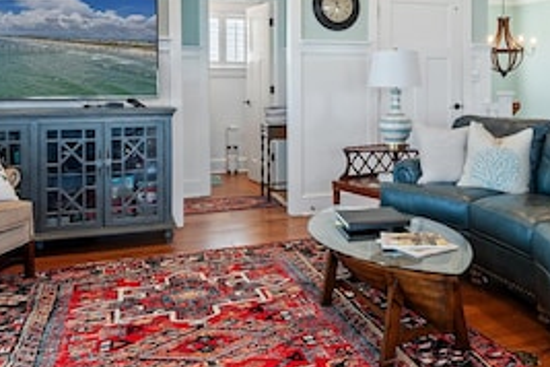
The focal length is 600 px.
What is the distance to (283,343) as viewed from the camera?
9.16ft

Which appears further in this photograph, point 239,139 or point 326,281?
point 239,139

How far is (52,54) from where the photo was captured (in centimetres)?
459

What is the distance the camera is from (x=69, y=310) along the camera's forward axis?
3.38m

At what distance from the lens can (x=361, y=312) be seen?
3.08 meters

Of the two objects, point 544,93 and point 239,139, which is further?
point 544,93

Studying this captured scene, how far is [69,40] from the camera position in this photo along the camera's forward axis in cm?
460

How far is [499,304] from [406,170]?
1.31 m

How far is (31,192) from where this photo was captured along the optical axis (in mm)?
4398

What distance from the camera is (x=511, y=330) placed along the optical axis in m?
2.82

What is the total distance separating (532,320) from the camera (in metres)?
2.92

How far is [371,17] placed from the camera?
534 cm

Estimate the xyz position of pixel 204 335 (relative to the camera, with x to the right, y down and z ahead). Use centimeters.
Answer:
(-29, 66, 294)

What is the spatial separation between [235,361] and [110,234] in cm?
220

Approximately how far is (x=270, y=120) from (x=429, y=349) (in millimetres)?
4044

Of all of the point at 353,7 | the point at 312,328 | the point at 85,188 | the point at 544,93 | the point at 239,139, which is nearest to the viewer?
the point at 312,328

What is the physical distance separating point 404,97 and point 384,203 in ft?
5.95

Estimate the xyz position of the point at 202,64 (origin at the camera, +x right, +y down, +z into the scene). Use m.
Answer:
(-0.71, -1.24, 6.23)

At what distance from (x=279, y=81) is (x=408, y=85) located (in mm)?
2285

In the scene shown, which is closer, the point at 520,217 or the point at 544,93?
the point at 520,217

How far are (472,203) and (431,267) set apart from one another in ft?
3.79

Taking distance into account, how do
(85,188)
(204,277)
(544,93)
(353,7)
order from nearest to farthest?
(204,277) < (85,188) < (353,7) < (544,93)

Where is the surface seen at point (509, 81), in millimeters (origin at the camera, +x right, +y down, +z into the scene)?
(4339, -1867, 10444)
